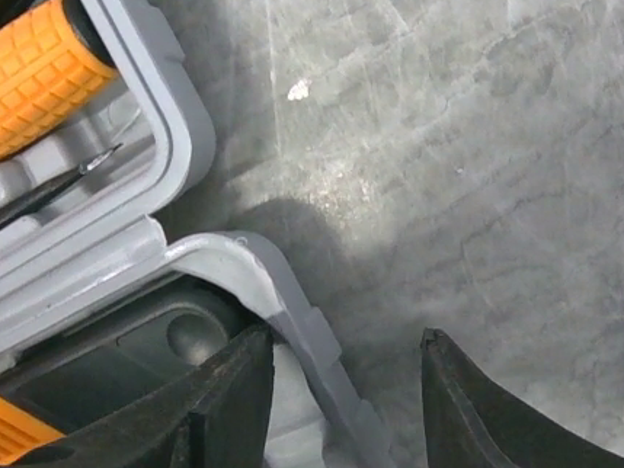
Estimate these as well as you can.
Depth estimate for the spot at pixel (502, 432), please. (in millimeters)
The depth is 80 mm.
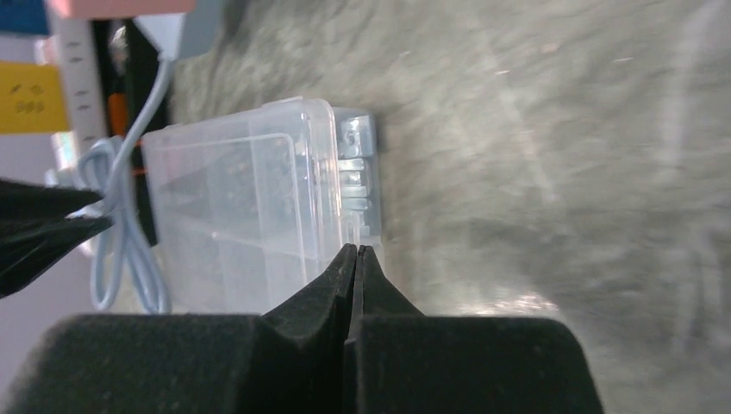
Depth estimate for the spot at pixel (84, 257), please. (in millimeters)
The depth is 691 mm.
